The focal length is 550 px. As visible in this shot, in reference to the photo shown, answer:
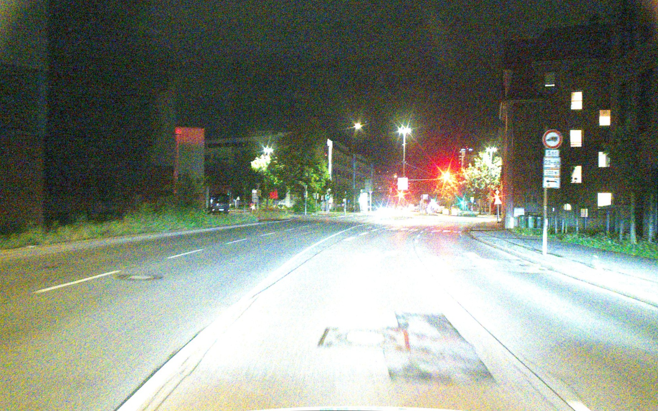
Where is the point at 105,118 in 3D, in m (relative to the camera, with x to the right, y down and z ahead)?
(-13.66, -4.75, 32.94)

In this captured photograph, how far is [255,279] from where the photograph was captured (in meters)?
11.7

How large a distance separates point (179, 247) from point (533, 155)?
1307 inches

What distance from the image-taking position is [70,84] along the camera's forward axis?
33.5m

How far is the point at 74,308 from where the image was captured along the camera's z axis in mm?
7962

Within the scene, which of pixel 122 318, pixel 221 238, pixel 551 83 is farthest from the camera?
pixel 551 83

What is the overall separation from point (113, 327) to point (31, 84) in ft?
74.0

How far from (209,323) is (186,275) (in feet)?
16.4

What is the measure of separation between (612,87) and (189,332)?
101ft

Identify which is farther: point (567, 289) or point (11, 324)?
point (567, 289)

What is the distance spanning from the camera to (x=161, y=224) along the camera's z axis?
25161 millimetres

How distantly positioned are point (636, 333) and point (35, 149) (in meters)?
25.6

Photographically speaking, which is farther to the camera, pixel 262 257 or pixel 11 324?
pixel 262 257

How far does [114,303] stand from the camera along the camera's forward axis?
8417 mm

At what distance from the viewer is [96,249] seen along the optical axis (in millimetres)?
17486

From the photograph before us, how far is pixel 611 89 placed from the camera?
102 ft

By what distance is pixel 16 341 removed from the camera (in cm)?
603

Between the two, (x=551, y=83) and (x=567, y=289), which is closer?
(x=567, y=289)

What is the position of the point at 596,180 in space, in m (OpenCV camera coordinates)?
(20.54, -1.64, 43.37)

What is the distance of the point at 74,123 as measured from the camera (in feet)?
105

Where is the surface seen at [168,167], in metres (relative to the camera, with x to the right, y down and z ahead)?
(-14.15, -2.77, 47.08)

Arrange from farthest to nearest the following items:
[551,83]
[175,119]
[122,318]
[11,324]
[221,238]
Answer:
[175,119] → [551,83] → [221,238] → [122,318] → [11,324]

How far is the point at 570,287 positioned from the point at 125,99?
98.7 feet
